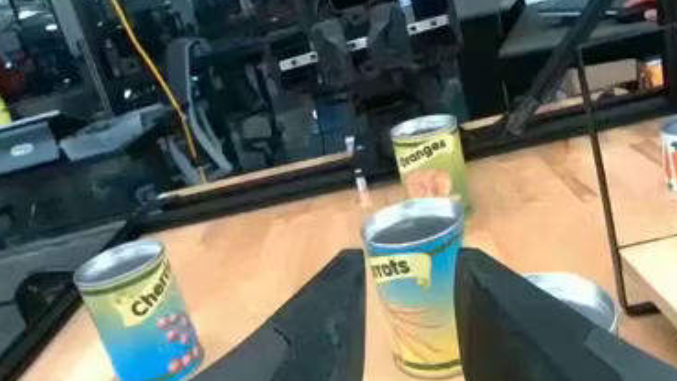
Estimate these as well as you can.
**Question:** Could you check which is nearer to the camera, pixel <307, 57> or pixel <400, 358>?
**Answer:** pixel <400, 358>

**Question:** Of pixel <597, 196> and pixel <35, 292>, which sits deeper in the scene?
**Answer:** pixel <35, 292>

**Question:** What's the spatial distance between pixel <35, 292> and pixel <331, 35>?
**Answer:** 0.427m

